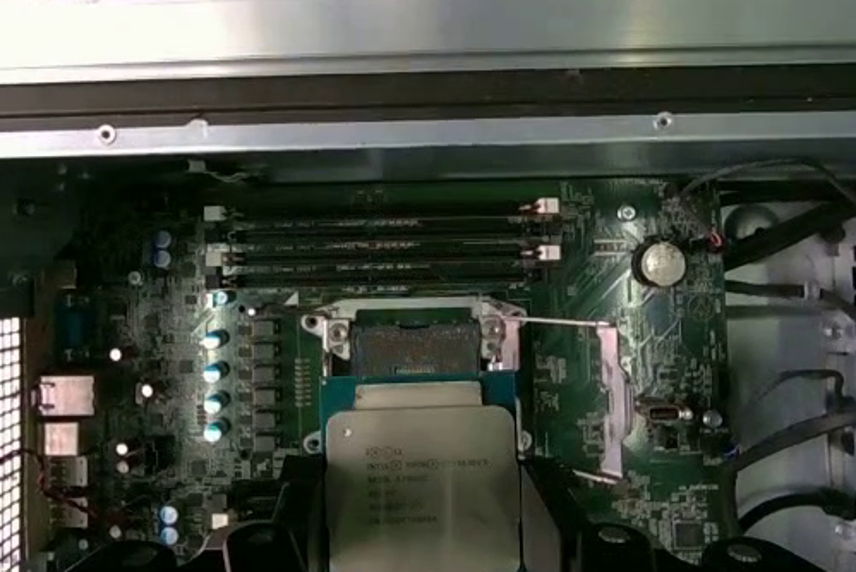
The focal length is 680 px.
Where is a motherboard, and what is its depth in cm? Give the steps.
Pixel: (426, 335)
Edges: (38, 405), (726, 398)
Apparent size = √((726 - 38)² + (405 - 398)²) = 688 px
Real size ≈ 30.3 cm
Distance = focal length · real size / apparent size = 680 · 30.3 / 688 = 29.9 cm
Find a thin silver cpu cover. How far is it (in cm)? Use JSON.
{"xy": [422, 481], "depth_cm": 14.5}
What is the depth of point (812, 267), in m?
0.33
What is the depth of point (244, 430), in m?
0.31
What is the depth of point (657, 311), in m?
0.31
